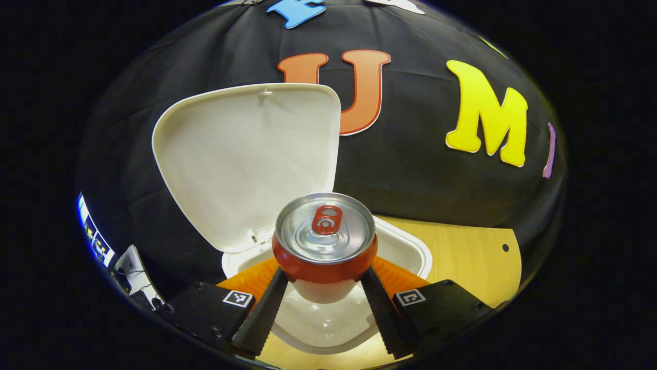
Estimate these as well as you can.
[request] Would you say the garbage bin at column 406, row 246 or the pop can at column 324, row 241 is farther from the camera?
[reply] Looks like the garbage bin.
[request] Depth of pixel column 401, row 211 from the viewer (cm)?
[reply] 48.2 centimeters from the camera.
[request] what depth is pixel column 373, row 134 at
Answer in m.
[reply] 0.364 meters or so.
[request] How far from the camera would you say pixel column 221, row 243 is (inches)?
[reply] I'd say 5.9 inches.
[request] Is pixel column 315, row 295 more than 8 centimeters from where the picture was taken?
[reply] yes
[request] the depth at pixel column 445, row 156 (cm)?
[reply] Approximately 32.1 centimeters.
